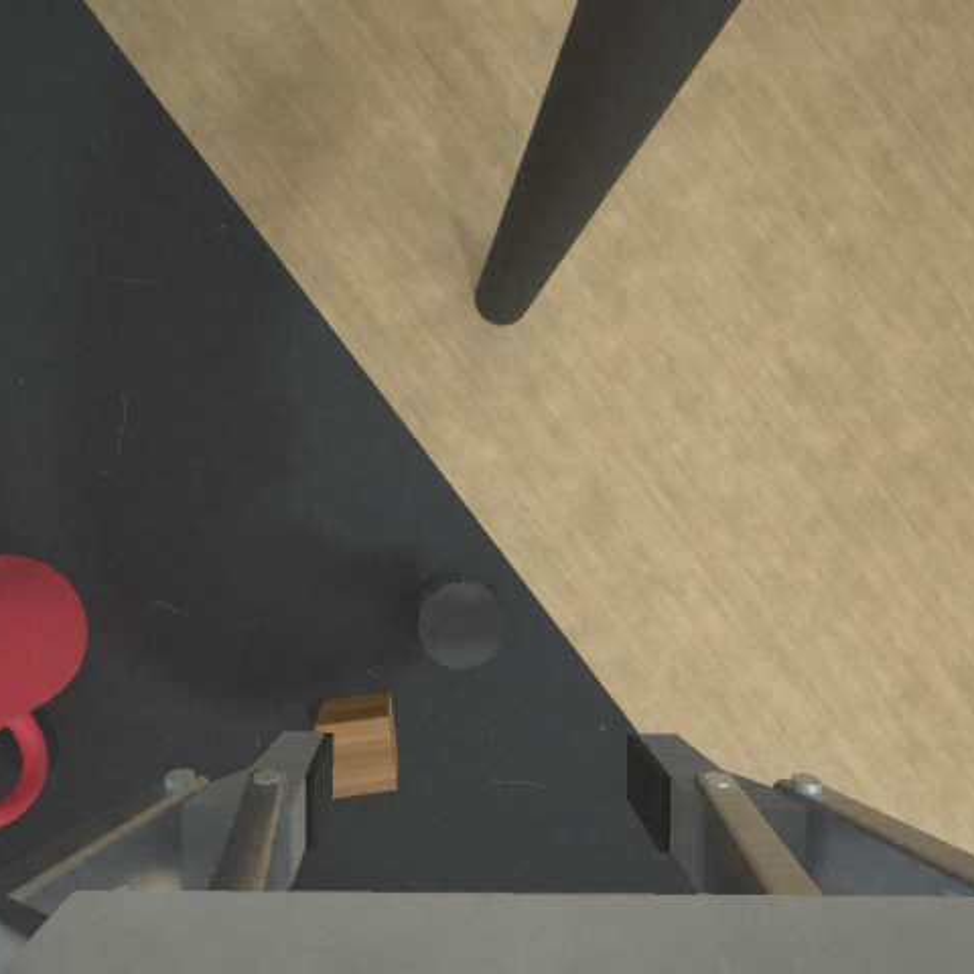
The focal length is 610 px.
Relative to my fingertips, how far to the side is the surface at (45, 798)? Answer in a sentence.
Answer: Seen from the wrist camera, the surface at (45, 798) is offset from the fingertips by 21 centimeters left.
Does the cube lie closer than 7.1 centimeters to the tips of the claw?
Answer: Nope
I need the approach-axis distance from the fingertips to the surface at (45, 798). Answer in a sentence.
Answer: The fingertips would draw even with the surface at (45, 798) after a forward move of 18 centimeters.
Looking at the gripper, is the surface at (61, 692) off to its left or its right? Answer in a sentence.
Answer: The lateral correction needed for the surface at (61, 692) is to the left.
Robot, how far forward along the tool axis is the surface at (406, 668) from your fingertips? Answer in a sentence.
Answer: To be level with the surface at (406, 668), the gripper must still advance 19 centimeters.
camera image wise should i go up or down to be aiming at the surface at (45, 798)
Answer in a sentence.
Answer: Aiming the end effector at the surface at (45, 798) requires, in the camera image, a move down.
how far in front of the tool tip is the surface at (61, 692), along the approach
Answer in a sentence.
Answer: Along where the gripper points, the separation between its tips and the surface at (61, 692) is 18 centimeters.
